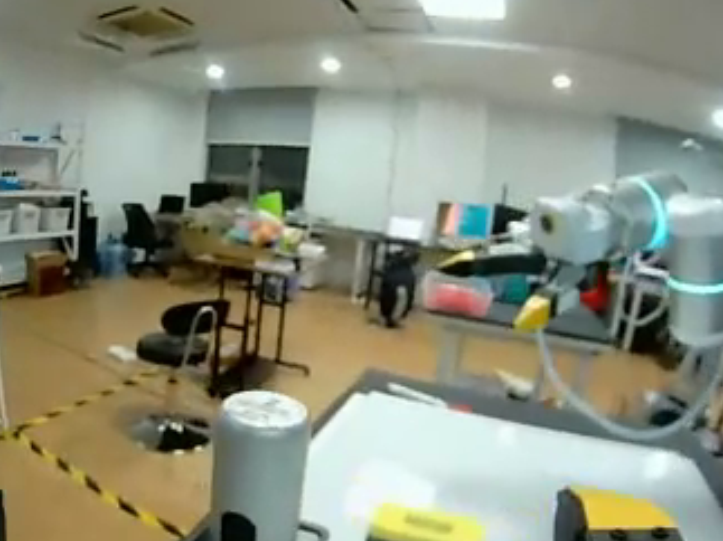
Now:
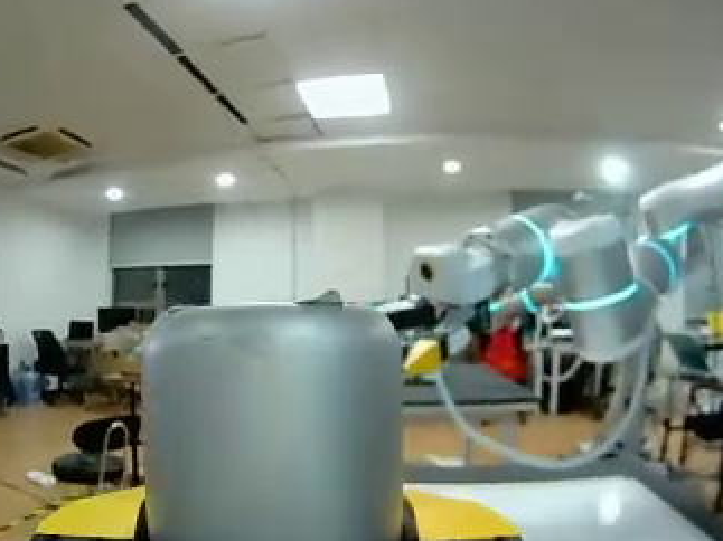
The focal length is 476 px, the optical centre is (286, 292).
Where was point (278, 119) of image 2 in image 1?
[389, 11]
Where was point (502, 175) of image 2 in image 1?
[611, 100]
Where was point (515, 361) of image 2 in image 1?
[599, 290]
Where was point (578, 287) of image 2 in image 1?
[683, 266]
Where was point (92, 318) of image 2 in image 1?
[184, 193]
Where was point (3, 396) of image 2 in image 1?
[88, 268]
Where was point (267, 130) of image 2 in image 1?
[377, 20]
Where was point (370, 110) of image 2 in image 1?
[484, 14]
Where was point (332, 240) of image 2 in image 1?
[434, 137]
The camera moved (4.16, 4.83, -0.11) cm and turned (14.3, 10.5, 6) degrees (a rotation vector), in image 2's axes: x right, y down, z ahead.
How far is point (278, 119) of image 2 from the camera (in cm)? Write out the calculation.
In image 1: (389, 11)
Lens distortion: too large to triangulate
Depth by eye ≈ 362.5 cm
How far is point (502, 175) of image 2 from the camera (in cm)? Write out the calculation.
In image 1: (611, 100)
Lens distortion: too large to triangulate
Depth by eye ≈ 457.2 cm
